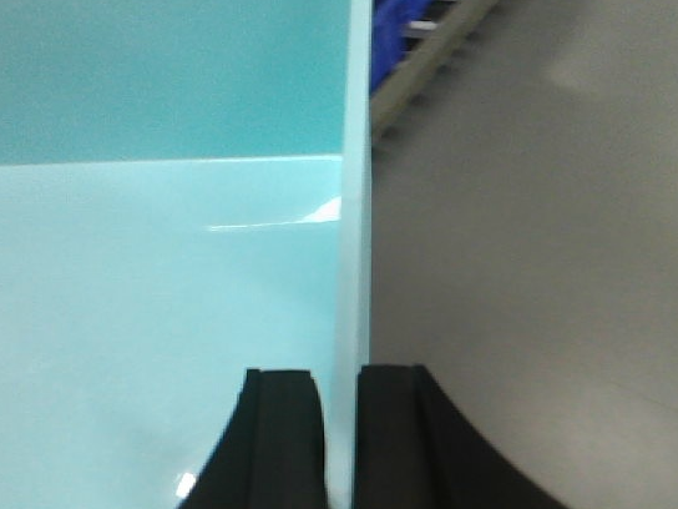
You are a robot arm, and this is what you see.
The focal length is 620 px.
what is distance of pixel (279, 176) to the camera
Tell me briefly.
Pixel (279, 176) sits about 24.7 cm away.
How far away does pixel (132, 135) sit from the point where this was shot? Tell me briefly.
Maybe 24.7 cm.
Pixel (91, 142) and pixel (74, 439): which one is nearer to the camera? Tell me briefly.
Pixel (74, 439) is closest.
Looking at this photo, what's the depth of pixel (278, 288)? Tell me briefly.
It's roughly 23.3 cm from the lens.
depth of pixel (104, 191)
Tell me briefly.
The camera is 24.5 cm from pixel (104, 191).
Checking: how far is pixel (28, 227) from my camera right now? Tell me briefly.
The camera is 23.5 cm from pixel (28, 227).
